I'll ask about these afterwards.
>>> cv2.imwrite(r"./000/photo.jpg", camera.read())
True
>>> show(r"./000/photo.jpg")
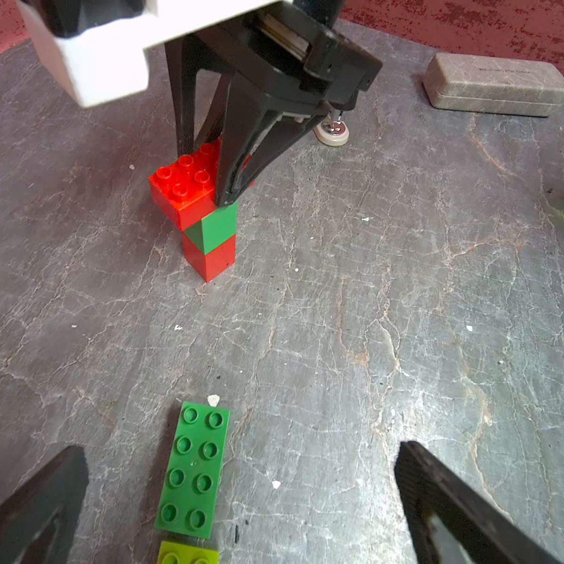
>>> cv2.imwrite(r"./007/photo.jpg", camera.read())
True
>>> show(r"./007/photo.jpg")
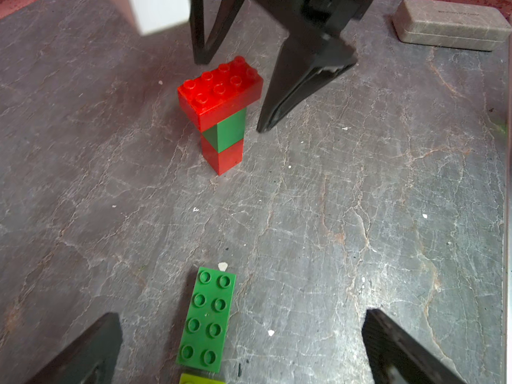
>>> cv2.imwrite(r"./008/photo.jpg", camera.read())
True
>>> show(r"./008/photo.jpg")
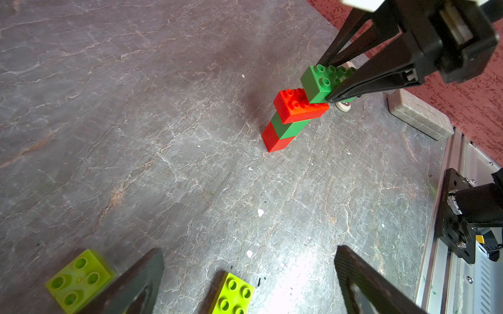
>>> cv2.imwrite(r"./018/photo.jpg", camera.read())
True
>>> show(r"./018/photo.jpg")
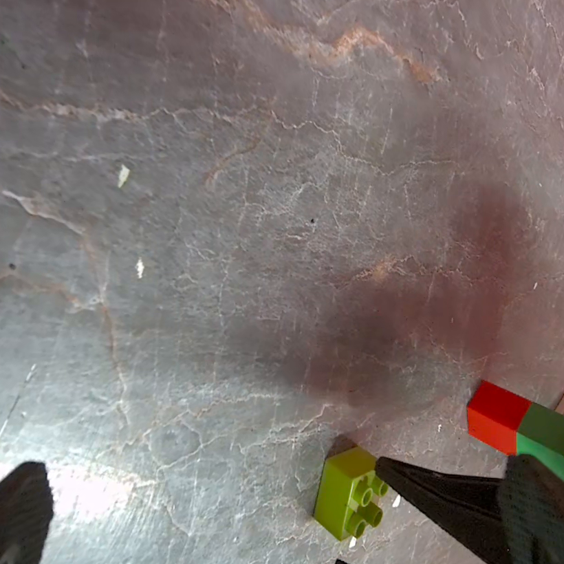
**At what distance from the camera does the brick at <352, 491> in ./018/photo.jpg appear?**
The brick at <352, 491> in ./018/photo.jpg sits about 23.7 cm away.

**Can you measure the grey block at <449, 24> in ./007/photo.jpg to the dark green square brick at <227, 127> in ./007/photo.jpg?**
Straight line: 41.4 cm.

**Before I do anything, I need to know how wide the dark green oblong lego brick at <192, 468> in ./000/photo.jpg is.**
Approximately 3.2 cm.

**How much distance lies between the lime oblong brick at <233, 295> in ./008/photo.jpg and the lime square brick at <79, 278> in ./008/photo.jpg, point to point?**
approx 13.2 cm

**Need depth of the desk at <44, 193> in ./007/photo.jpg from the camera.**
The camera is 24.7 cm from the desk at <44, 193> in ./007/photo.jpg.

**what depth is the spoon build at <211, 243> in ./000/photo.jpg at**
23.5 cm or so.

